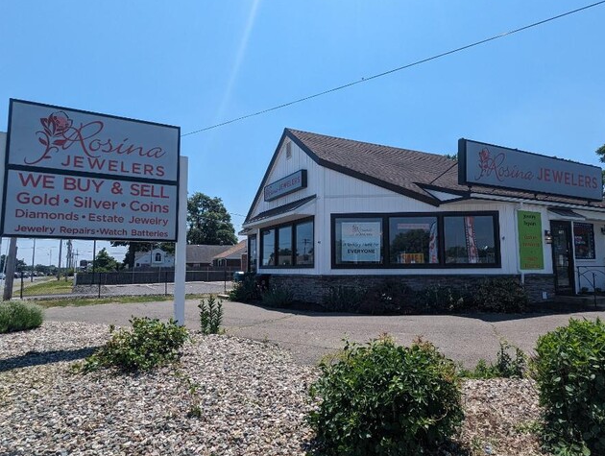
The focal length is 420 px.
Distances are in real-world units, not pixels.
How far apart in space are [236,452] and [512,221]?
11481 millimetres

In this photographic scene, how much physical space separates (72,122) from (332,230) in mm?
8436

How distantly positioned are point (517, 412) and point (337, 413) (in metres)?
1.83

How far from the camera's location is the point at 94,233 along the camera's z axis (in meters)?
7.06

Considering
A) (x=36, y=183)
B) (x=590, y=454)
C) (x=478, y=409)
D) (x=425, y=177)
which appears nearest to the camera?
(x=590, y=454)

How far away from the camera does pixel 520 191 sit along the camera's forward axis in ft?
44.3

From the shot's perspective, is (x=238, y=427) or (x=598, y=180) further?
(x=598, y=180)

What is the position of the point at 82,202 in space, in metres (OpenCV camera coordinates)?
(-3.53, -0.42, 7.01)

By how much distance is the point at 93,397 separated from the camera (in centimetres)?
429

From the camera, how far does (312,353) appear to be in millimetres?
6155

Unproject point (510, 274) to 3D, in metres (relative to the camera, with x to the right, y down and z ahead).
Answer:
(6.13, 1.36, 12.06)

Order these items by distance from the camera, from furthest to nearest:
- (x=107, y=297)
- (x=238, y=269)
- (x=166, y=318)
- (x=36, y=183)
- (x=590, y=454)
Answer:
(x=238, y=269) > (x=107, y=297) > (x=166, y=318) > (x=36, y=183) > (x=590, y=454)

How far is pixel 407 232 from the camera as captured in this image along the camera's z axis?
13.0 m

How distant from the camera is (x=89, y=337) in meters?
7.65

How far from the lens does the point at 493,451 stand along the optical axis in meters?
3.30

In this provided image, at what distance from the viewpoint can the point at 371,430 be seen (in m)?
3.03

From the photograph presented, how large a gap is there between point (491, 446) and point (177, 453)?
2.51 m

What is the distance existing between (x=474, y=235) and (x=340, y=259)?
13.8ft

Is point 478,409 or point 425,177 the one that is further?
point 425,177

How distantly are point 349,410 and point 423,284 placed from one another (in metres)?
9.85

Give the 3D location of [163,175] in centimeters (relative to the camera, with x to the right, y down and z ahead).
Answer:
(-242, -93, 757)

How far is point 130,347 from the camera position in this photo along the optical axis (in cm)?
523

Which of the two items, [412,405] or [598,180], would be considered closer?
[412,405]
